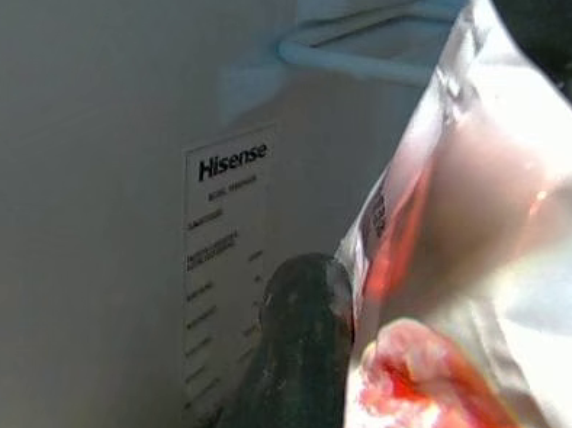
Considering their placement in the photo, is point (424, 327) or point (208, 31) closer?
point (424, 327)

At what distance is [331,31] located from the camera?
158 millimetres

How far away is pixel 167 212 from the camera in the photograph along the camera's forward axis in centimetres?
13.5

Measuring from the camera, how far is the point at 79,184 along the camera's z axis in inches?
4.42

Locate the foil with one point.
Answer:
[530, 335]

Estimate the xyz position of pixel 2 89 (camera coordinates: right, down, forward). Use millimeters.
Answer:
(-45, -20, 94)

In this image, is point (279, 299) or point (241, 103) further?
point (241, 103)

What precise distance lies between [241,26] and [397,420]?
0.10m

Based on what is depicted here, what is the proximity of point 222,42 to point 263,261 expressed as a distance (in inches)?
2.78

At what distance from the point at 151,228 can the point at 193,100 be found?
3.0cm

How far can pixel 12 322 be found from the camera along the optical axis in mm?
114

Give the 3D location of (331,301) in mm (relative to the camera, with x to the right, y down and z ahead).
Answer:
(6, 11, 71)

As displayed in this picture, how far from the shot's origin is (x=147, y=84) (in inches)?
4.53

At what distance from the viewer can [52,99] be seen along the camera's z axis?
0.10m

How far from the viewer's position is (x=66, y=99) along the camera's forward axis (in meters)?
0.10

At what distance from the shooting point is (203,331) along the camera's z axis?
0.17m

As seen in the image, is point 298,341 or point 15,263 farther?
point 15,263

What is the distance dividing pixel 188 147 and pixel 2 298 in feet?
0.16
